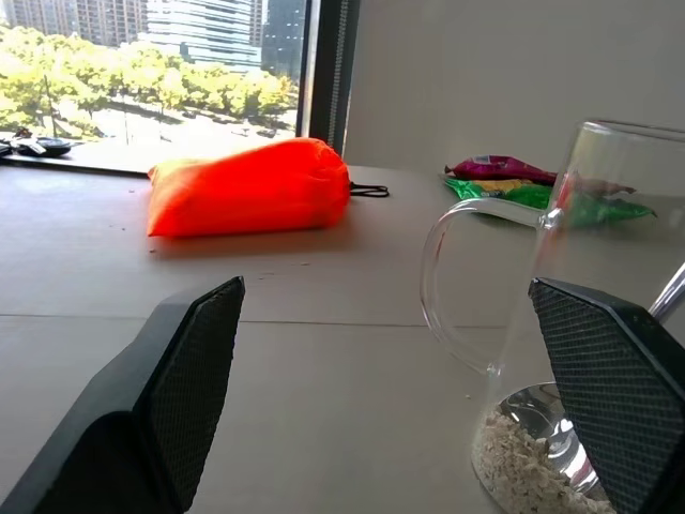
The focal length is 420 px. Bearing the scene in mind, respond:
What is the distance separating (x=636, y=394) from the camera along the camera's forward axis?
67 millimetres

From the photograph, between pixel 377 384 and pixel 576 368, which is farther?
pixel 377 384

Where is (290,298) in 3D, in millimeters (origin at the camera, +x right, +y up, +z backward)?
(-29, -21, -236)

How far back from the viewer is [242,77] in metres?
1.074

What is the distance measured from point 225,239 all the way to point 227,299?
219mm

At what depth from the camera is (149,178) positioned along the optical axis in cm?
43.4

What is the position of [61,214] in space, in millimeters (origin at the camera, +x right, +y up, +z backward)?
(-213, 36, -316)

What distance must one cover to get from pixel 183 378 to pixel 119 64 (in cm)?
122.0

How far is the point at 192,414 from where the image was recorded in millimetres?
71

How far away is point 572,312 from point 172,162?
1.151 ft

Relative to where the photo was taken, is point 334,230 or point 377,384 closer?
point 377,384

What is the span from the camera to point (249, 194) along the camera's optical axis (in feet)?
0.999

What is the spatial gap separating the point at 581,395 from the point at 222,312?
0.074 m

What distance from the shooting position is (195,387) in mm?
72

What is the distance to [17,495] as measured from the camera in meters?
0.051

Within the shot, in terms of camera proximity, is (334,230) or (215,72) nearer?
(334,230)

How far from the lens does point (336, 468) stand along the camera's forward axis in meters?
0.139
